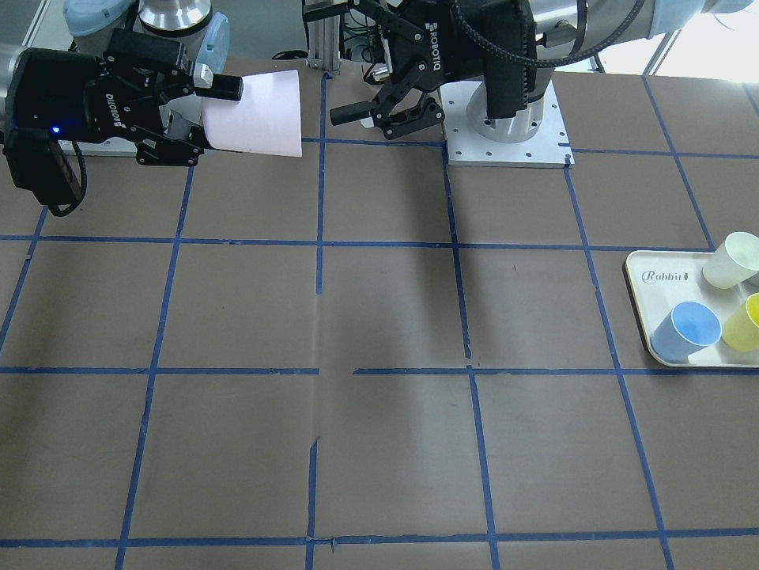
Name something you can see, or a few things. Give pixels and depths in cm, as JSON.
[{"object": "cream plastic cup", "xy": [742, 255], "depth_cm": 93.8}, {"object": "cream plastic tray", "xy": [659, 282], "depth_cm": 95.9}]
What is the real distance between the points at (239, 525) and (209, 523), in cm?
4.0
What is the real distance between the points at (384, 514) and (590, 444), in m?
0.322
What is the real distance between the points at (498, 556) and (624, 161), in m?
0.788
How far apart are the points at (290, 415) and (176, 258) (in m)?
0.341
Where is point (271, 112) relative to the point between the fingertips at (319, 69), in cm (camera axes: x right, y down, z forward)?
-4.1, 4.2, -1.2
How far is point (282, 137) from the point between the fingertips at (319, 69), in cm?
6.9
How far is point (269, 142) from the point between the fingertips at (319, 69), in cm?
7.8
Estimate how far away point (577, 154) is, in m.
1.098
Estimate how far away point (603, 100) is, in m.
1.180
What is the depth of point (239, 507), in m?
0.748
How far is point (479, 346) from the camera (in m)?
0.887
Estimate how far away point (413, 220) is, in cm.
100.2
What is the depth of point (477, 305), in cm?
92.6
